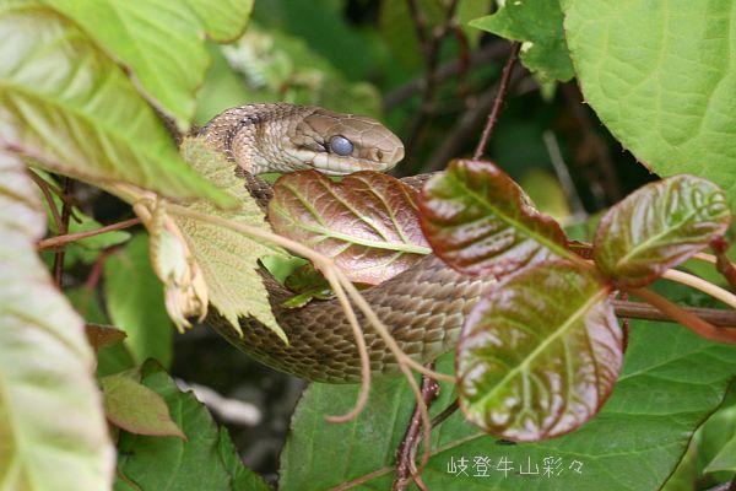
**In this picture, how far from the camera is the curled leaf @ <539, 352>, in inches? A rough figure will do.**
Around 15 in

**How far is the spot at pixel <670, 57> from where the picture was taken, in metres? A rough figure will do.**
Around 0.49 m

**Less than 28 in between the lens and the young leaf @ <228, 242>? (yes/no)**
Yes

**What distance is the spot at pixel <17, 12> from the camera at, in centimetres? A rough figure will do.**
Around 35 cm

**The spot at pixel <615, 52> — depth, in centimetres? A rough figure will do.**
Around 48 cm

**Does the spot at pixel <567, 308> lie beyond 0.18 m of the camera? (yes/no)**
Yes

